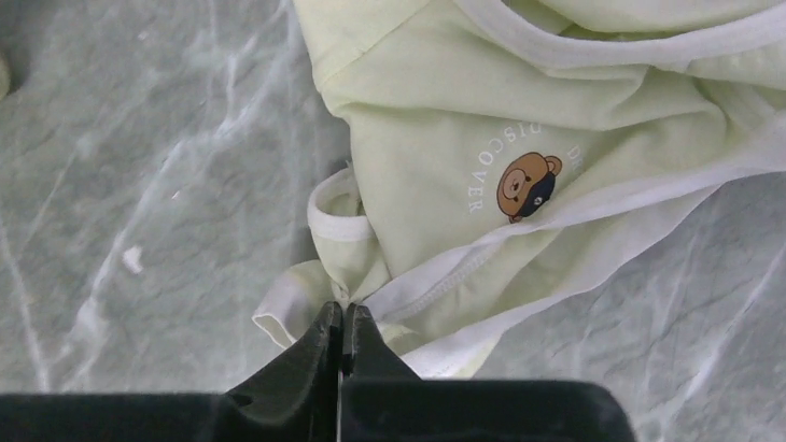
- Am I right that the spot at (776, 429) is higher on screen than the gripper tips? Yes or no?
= No
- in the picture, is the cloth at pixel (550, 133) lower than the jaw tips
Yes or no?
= No
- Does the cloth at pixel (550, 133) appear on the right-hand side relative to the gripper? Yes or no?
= Yes
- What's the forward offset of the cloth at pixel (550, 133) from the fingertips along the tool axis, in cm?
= 3.1
